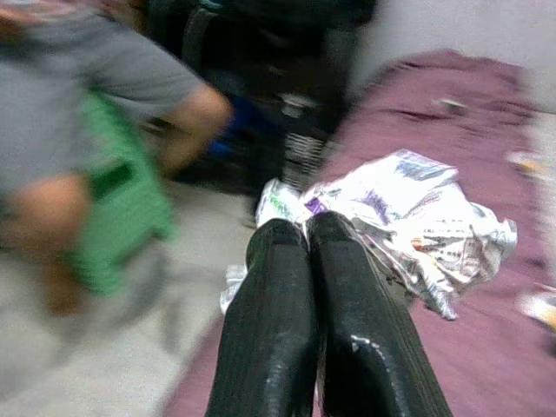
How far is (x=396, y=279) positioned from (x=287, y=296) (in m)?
0.057

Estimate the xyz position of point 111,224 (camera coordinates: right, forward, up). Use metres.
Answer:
(-0.446, 0.946, -0.048)

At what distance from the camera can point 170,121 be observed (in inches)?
36.75

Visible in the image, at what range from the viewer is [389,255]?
0.108m

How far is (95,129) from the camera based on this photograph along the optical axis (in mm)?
834

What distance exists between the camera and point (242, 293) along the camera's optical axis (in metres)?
0.066

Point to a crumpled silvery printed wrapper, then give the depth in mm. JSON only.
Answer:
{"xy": [408, 213], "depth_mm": 114}

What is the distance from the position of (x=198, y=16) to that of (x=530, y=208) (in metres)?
0.989

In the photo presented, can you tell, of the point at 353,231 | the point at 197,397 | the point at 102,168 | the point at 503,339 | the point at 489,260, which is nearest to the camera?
the point at 353,231

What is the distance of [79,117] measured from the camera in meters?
0.784

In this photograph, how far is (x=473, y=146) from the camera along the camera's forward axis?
2.811ft

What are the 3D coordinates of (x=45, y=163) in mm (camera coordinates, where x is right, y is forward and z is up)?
(-451, 682, 84)

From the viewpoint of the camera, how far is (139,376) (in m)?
0.836

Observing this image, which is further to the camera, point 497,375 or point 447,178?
point 497,375

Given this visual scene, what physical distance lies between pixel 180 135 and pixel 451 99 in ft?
2.519

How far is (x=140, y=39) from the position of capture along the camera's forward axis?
0.888m

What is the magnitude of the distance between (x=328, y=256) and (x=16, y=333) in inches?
44.93

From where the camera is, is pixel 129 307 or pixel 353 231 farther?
pixel 129 307
